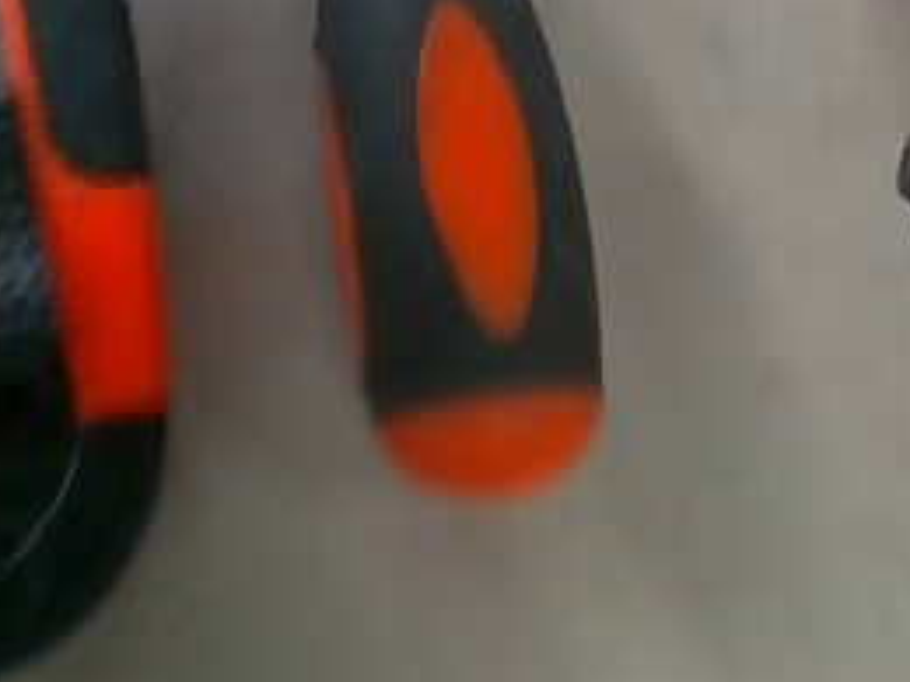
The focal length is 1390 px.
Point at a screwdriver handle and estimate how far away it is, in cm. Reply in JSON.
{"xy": [460, 211], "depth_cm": 13.2}
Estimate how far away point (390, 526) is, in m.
0.138
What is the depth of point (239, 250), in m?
0.142
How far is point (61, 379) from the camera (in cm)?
12.7
